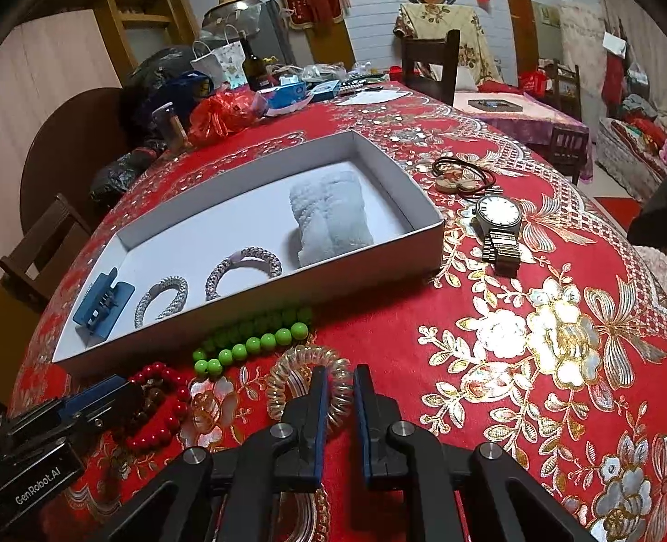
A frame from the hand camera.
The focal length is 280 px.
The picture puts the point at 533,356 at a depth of 11.1 centimeters.
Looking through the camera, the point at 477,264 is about 16.1 centimeters away.
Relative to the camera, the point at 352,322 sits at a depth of 15.4 centimeters.
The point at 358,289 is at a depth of 16.2 centimeters.
